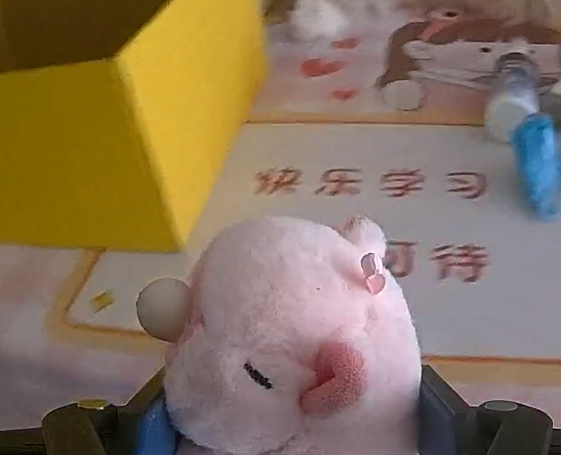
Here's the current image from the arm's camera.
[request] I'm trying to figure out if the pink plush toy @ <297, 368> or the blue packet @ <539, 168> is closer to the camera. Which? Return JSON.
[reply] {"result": "pink plush toy"}
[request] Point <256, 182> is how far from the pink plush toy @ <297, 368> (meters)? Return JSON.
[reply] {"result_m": 0.267}
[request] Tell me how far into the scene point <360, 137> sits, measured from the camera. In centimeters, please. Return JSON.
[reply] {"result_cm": 39.2}
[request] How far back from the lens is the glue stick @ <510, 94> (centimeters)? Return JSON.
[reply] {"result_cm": 35.1}
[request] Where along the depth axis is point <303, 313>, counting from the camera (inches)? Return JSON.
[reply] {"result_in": 4.3}
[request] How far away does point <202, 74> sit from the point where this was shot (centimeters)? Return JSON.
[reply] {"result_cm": 34.4}
